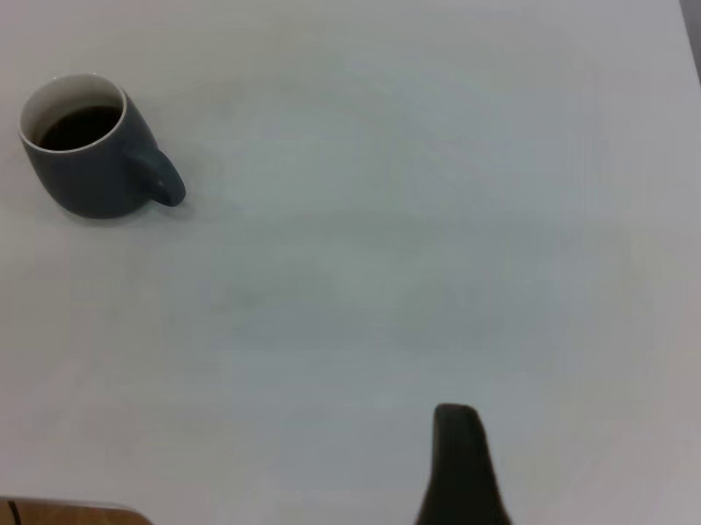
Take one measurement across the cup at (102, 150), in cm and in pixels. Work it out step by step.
True size ≈ 9.7 cm
Edge pixels: (44, 187), (146, 123)
Size in the image = √((146 − 44)² + (187 − 123)²) = 120 px
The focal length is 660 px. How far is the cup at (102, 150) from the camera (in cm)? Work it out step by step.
Distance from the camera = focal length × true size ÷ size in the image = 660 × 9.7 ÷ 120 = 53.3 cm
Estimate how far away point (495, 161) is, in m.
0.596
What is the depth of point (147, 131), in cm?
54.3
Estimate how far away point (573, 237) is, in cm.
55.6
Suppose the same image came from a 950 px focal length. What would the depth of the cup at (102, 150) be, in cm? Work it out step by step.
Distance from the camera = focal length × true size ÷ size in the image = 950 × 9.7 ÷ 120 = 76.8 cm
